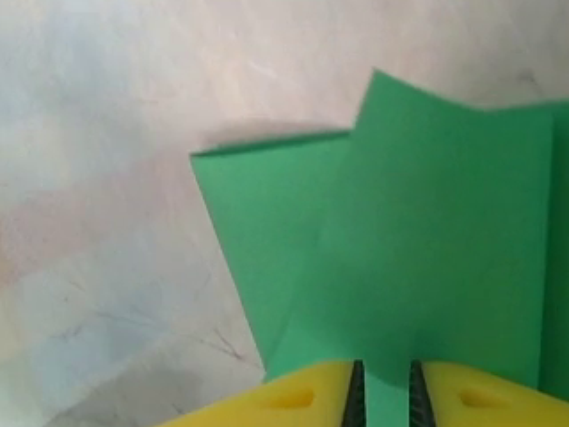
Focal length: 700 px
<question>Which object, point [25, 73] or point [224, 128], has more distance to the camera?</question>
<answer>point [25, 73]</answer>
<question>Could you check if point [276, 125] is closer to the camera than 200 millimetres?</question>
<answer>yes</answer>
<question>Checking: how far is point [246, 59] from my camera right now (millimetres)?</question>
<answer>about 110 millimetres</answer>
<question>camera to point [95, 281] distance pls
Report lengths in millimetres.</question>
<answer>about 187 millimetres</answer>
<question>Which of point [329, 335] and point [285, 399] is at the greater distance from the camera?</question>
<answer>point [329, 335]</answer>
<question>Can you measure point [95, 281] to point [246, 59] (millimetres)?</question>
<answer>about 97 millimetres</answer>
